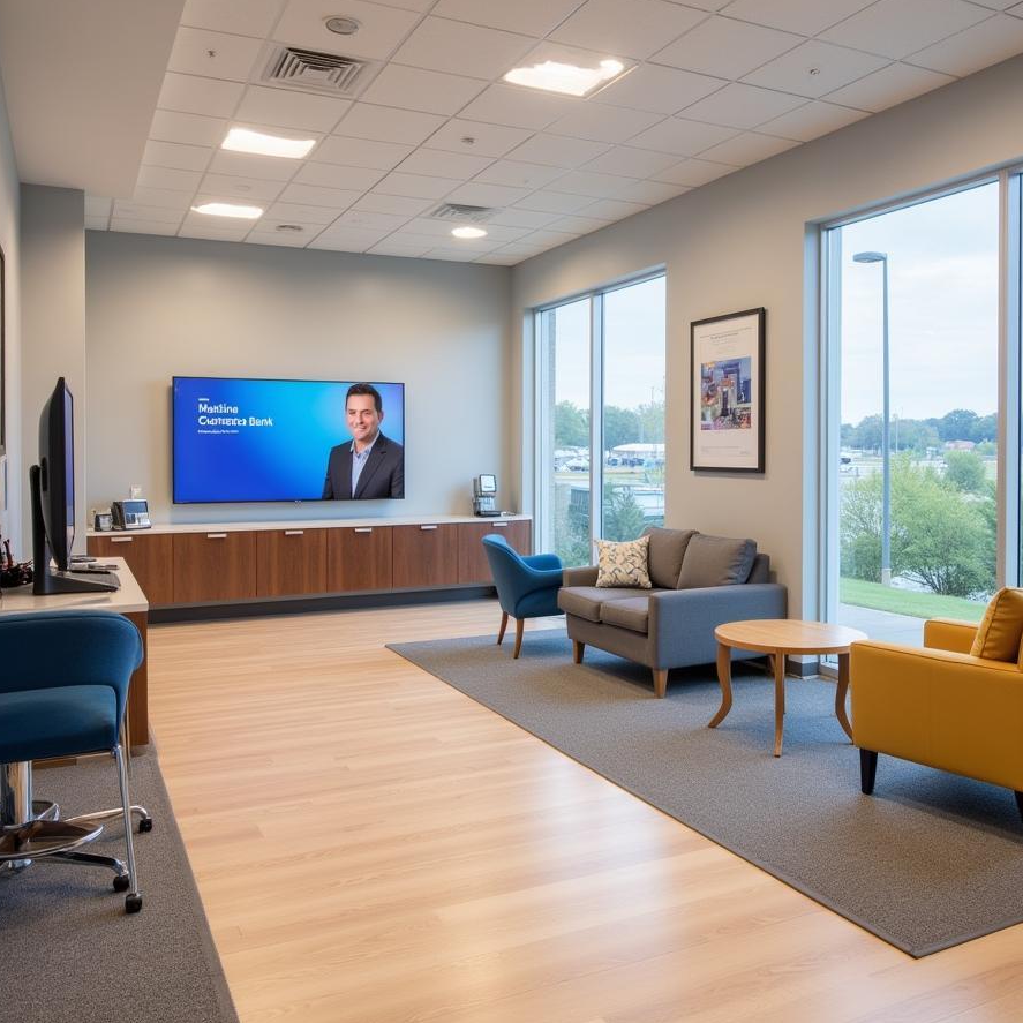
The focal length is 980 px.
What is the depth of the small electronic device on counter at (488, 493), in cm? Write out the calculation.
Opposite edges: (483, 474), (487, 517)
True size: about 40.1 cm
Apparent size = sqrt((487 - 483)^2 + (517 - 474)^2) = 43 px
Depth = focal length * true size / apparent size = 980 * 40.1 / 43 = 913.9 cm
